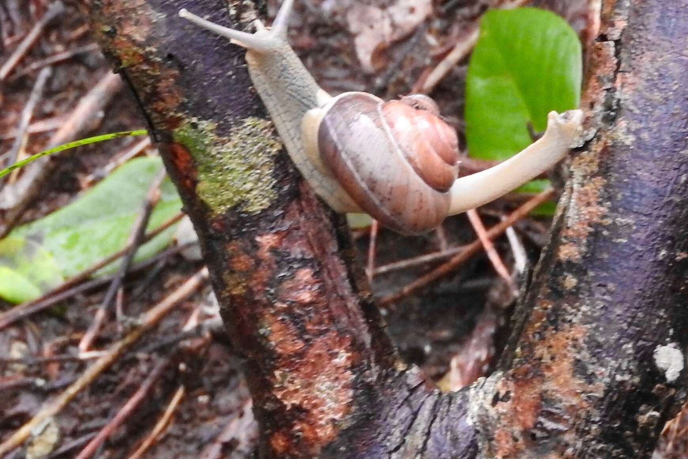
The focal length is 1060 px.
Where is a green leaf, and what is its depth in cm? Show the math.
Location: (519, 79)
Opposite edges: (483, 158), (549, 11)
Apparent size = √((549 - 483)² + (158 - 11)²) = 161 px
True size ≈ 3.7 cm
Depth = focal length · true size / apparent size = 1060 · 3.7 / 161 = 24.4 cm
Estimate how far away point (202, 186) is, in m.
0.177
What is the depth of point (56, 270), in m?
0.264
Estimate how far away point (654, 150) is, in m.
0.168
